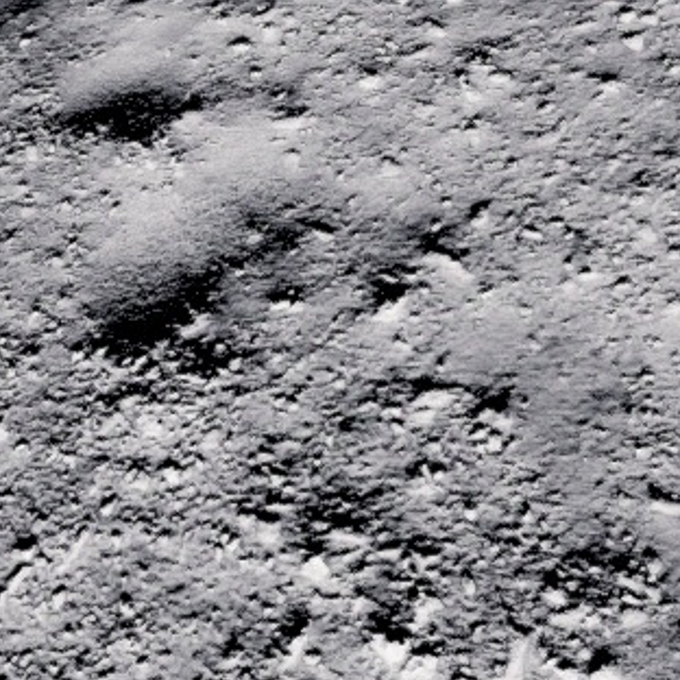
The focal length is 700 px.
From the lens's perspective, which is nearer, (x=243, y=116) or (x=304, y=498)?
(x=304, y=498)

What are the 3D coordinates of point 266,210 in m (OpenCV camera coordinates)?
(-0.30, -0.52, 2.70)

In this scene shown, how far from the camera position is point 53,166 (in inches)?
116

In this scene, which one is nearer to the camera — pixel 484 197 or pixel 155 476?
pixel 155 476

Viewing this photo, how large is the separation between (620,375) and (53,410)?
1.93 m

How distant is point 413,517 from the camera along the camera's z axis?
2.23 meters

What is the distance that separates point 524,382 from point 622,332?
35cm

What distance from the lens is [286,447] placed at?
2350 mm

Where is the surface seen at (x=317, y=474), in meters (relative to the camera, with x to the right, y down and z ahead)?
(-0.09, 0.42, 2.31)

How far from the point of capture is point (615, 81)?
271 cm

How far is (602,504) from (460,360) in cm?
57

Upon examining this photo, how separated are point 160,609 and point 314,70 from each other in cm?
218

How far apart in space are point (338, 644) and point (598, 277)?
1.42 metres

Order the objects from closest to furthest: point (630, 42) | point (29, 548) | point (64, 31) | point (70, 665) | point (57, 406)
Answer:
1. point (70, 665)
2. point (29, 548)
3. point (57, 406)
4. point (630, 42)
5. point (64, 31)

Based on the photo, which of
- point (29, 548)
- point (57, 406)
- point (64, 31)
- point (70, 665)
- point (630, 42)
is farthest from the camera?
point (64, 31)

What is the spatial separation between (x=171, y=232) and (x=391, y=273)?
90 centimetres

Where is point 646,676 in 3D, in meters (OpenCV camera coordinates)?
(0.77, 0.86, 2.02)

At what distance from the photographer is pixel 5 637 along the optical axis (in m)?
2.23

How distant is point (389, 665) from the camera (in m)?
2.09

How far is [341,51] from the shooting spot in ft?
9.71

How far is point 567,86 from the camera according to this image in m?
2.73

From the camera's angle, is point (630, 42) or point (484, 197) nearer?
point (484, 197)

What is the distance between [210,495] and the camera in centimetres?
232
